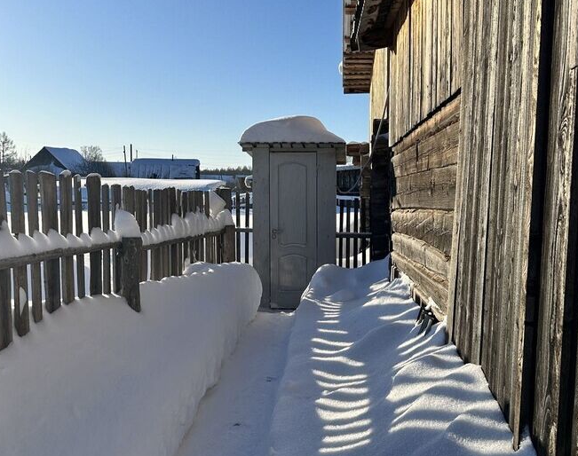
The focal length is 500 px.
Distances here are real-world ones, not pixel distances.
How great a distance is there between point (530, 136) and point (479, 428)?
1184 millimetres

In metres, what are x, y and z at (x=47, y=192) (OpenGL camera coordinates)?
(-1.39, 0.20, -2.89)

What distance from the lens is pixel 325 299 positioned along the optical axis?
253 inches

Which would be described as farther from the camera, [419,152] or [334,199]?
[334,199]

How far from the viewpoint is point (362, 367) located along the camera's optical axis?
3.70 m

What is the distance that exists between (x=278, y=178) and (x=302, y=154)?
575mm

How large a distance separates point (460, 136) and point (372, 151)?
17.5 feet

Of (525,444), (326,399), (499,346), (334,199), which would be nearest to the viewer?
(525,444)

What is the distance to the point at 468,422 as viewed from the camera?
6.73ft

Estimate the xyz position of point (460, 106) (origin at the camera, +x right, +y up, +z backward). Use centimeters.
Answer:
(105, 75, -304)

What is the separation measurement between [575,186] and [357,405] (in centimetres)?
202

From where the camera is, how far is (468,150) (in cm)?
280

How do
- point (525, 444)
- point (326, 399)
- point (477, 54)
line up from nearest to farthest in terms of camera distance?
point (525, 444)
point (477, 54)
point (326, 399)

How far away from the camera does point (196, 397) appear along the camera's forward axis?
373 cm

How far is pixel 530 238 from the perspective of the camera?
1.83 metres

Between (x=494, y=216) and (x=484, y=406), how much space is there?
2.82 ft

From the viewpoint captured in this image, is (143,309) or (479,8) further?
(143,309)

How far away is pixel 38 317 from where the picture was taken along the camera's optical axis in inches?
102

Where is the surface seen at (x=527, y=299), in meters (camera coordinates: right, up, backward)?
(0.89, -0.27, -1.83)

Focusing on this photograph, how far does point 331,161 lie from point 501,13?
6102 mm

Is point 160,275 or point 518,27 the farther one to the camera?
point 160,275

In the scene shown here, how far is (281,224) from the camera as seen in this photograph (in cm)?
854

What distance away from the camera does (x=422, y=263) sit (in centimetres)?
429
